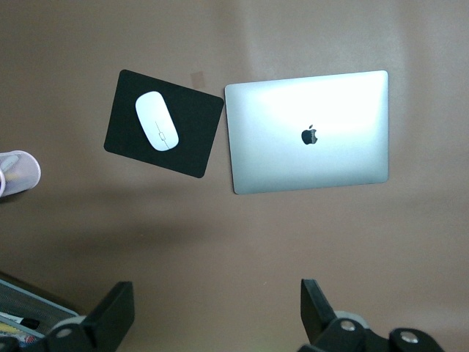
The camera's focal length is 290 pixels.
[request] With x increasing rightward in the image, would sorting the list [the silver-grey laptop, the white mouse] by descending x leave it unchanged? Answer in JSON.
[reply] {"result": "yes"}
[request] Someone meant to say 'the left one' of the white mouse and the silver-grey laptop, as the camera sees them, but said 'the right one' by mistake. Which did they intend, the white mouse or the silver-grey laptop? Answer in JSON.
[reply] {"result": "the white mouse"}
